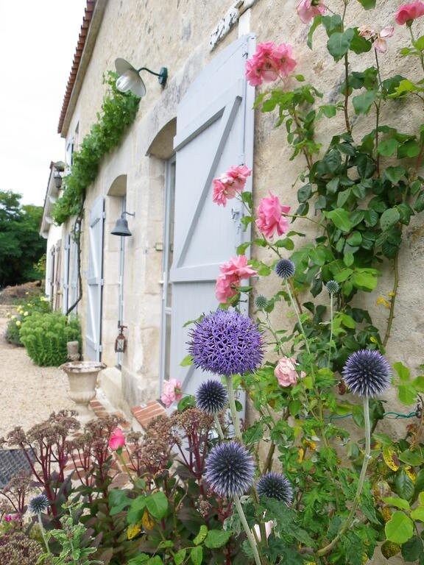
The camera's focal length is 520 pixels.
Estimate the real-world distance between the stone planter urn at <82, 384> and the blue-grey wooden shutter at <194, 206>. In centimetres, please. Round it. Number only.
226

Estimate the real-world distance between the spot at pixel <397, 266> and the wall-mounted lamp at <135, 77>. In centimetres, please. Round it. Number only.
281

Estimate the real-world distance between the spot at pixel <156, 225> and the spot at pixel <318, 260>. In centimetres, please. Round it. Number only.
235

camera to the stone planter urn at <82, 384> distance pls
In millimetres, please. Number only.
4643

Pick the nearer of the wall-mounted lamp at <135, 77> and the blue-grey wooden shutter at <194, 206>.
blue-grey wooden shutter

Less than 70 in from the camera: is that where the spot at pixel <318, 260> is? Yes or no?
no

